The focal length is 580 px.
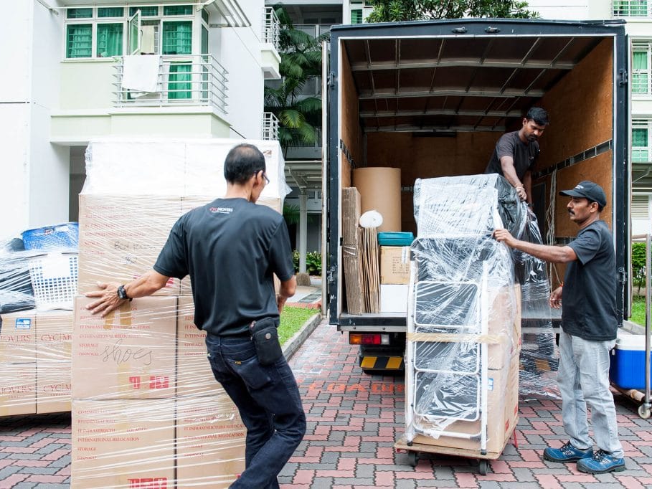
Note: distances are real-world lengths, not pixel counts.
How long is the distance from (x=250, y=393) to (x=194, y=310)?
571mm

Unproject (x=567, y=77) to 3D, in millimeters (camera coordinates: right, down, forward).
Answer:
(2605, -1810, 6278)

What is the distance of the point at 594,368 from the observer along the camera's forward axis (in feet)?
12.1

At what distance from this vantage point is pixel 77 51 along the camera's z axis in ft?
41.1

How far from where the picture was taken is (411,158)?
8361 millimetres

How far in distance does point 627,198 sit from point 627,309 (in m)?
0.91

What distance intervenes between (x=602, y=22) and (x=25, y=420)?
580 centimetres

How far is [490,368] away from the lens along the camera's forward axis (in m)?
3.56

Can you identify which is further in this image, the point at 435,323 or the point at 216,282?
the point at 435,323

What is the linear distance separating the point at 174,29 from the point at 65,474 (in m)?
11.0

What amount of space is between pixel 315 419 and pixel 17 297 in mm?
2534

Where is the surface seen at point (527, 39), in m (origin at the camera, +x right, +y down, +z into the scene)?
(1.89, -1.93, 5.45)

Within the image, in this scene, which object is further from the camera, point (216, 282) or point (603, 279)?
point (603, 279)

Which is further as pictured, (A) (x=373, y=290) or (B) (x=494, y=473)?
(A) (x=373, y=290)

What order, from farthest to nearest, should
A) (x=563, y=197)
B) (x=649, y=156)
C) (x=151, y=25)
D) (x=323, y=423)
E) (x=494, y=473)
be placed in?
(x=649, y=156) → (x=151, y=25) → (x=563, y=197) → (x=323, y=423) → (x=494, y=473)

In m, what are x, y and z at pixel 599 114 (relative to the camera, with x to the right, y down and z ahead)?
(2.49, -1.18, 5.27)

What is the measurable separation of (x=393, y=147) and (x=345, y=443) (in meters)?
5.09

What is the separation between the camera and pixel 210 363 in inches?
116

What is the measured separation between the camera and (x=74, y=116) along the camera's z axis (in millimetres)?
12093

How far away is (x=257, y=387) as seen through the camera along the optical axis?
2.78 metres

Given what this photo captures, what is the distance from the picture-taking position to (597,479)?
3570 millimetres

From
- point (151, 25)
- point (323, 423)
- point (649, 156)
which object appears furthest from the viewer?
point (649, 156)

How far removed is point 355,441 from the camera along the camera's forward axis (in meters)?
4.30
